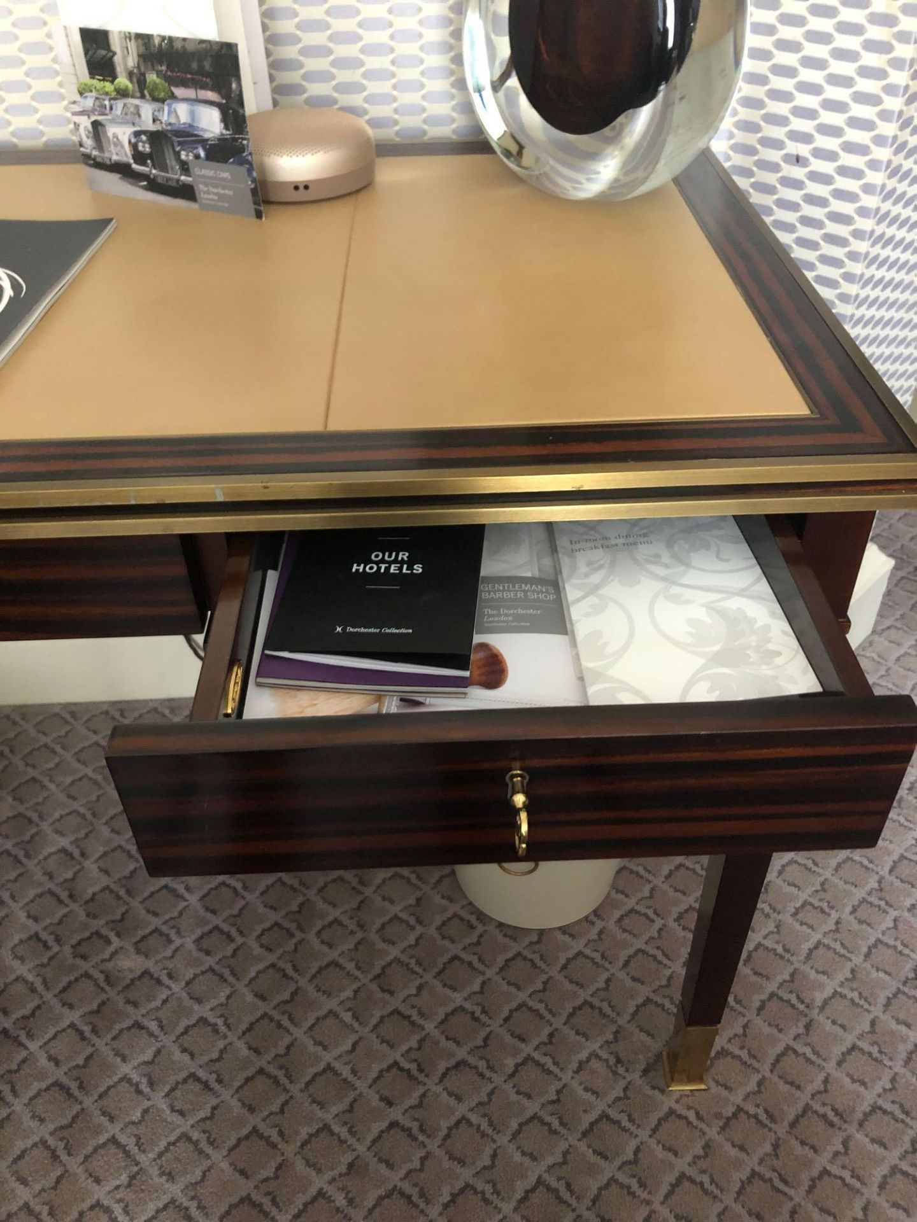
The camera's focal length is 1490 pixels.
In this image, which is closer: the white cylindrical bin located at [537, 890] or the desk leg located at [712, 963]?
the desk leg
